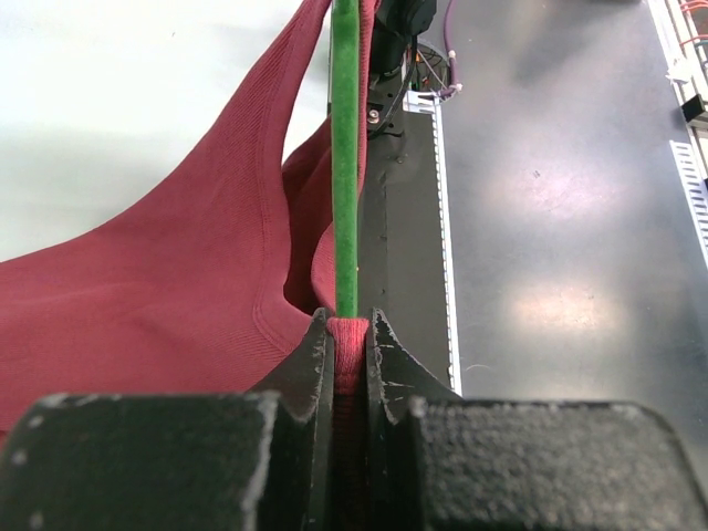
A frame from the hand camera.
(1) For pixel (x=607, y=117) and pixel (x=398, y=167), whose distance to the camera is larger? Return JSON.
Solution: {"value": "pixel (x=607, y=117)"}
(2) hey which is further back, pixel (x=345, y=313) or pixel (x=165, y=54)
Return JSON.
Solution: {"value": "pixel (x=165, y=54)"}
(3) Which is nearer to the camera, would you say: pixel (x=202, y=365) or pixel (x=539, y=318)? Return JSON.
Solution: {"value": "pixel (x=202, y=365)"}
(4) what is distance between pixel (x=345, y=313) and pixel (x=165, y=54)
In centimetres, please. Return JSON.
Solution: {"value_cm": 42.9}
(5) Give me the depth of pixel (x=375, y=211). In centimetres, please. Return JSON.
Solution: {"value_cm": 42.6}
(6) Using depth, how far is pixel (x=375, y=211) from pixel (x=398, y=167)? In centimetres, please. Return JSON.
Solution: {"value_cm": 6.0}
